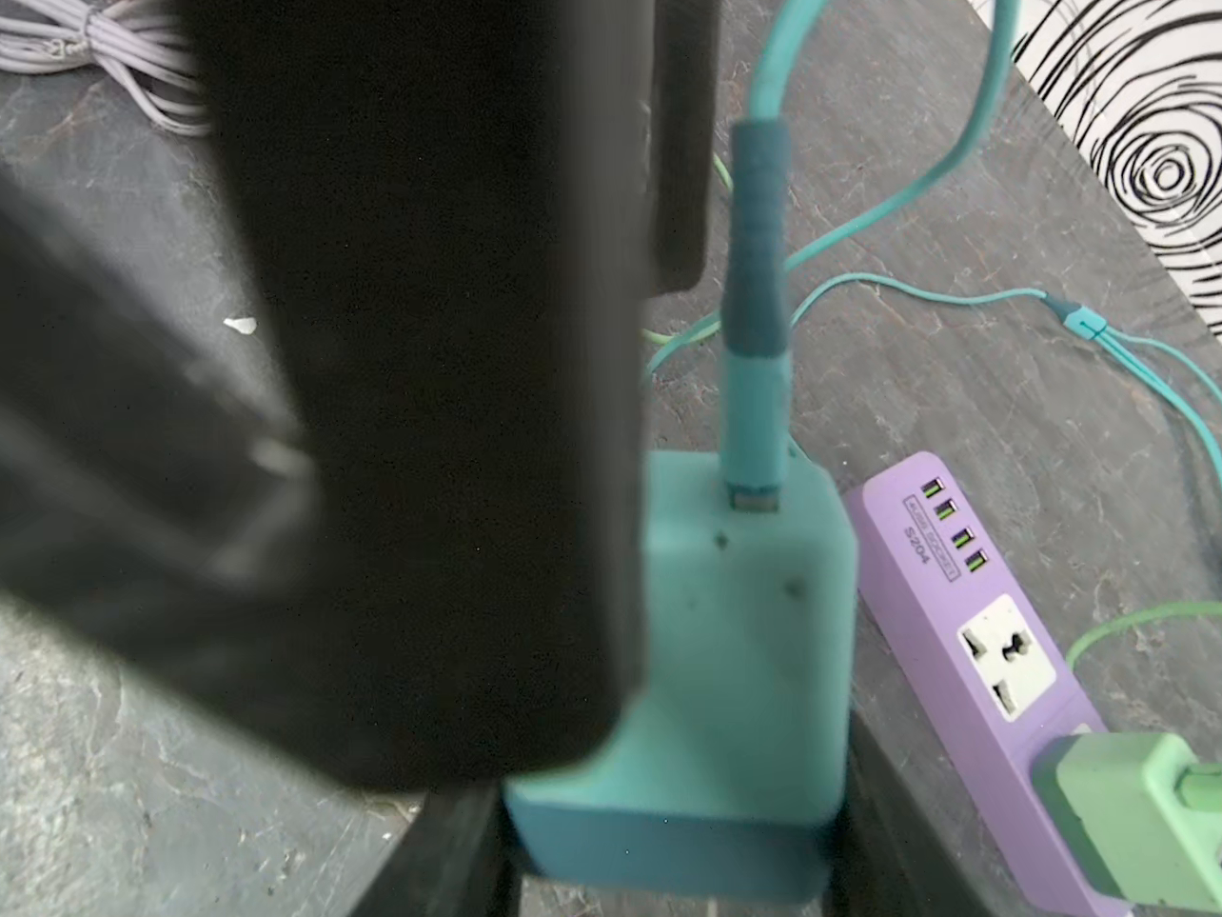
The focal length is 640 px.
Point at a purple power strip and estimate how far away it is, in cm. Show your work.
Position in the image: (933, 586)
Opposite edges: (937, 731), (1063, 663)
Span in the image = √((1063 - 937)² + (731 - 663)²) = 143 px
Physical span ≈ 5.6 cm
Depth = focal length × physical span / span in the image = 640 × 5.6 / 143 = 25.1 cm
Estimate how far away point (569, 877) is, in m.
0.078
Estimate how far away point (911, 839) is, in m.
0.067
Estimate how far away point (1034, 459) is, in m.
0.340
